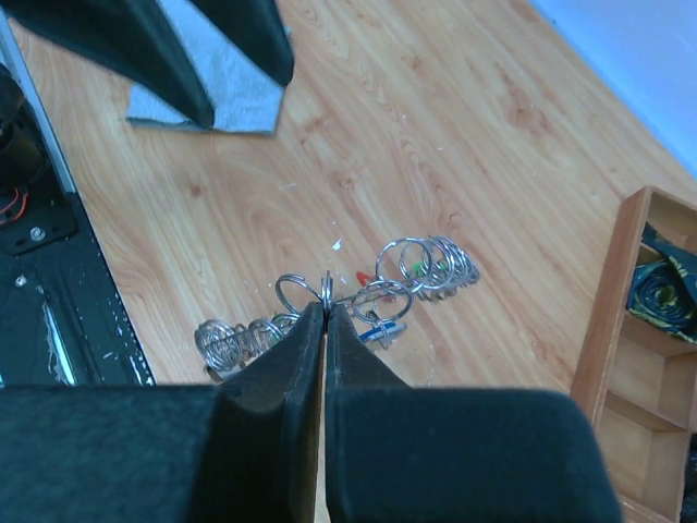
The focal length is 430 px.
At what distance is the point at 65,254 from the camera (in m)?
0.439

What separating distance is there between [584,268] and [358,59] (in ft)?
1.315

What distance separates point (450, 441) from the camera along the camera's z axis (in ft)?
0.101

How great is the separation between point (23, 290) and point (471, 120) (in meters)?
0.556

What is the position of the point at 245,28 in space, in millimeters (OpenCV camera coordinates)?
(-35, -81, 149)

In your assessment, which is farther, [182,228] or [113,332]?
[182,228]

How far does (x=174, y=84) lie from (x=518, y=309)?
1.426 ft

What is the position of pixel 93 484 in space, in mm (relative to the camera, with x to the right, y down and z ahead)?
(-17, 16, 29)

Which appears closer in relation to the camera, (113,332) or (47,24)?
(47,24)

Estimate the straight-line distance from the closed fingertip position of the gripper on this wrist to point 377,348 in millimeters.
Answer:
301

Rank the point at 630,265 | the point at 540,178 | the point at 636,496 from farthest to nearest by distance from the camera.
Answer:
the point at 540,178
the point at 630,265
the point at 636,496

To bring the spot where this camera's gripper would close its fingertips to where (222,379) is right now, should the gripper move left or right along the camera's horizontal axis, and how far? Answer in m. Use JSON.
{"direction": "left", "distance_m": 0.112}

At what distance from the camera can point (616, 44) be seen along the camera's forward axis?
605 mm

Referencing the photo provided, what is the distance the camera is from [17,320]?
408 millimetres

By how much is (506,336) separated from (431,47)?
16.59 inches

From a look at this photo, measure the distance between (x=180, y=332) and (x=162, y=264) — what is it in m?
0.078

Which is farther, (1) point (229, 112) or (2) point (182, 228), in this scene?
(1) point (229, 112)

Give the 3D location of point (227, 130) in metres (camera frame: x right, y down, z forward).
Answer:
(-0.142, -0.155, 0.509)

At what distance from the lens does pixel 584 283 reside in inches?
19.34

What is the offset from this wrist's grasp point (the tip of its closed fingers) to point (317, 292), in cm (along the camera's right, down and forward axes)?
(-2.3, 1.6, 30.4)

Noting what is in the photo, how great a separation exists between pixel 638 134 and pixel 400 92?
34.1cm

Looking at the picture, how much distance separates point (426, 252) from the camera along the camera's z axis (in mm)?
483

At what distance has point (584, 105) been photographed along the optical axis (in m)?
0.598

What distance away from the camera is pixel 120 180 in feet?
1.574

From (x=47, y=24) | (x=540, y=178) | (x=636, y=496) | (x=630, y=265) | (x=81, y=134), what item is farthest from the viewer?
(x=540, y=178)

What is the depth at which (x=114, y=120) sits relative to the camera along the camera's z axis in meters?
0.509

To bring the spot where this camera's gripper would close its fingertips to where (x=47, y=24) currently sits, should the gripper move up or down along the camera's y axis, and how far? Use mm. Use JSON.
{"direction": "up", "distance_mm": 97}
